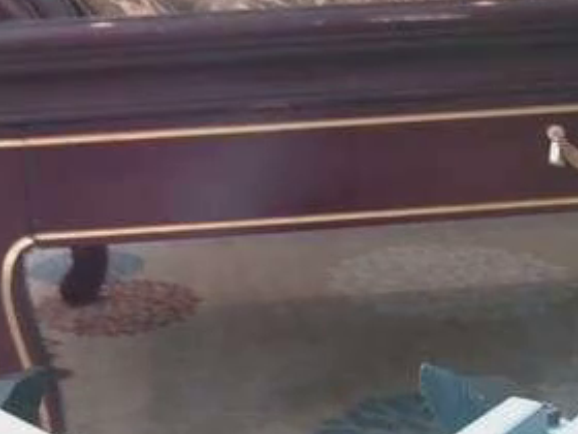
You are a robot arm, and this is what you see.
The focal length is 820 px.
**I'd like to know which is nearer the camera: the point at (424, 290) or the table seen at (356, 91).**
the table seen at (356, 91)

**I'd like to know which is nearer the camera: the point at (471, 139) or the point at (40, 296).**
the point at (471, 139)

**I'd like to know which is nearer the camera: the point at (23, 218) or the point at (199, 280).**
the point at (23, 218)

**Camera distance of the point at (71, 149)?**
29.1 inches

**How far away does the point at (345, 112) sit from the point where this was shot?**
30.4 inches

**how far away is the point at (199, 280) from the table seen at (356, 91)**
36.3 inches

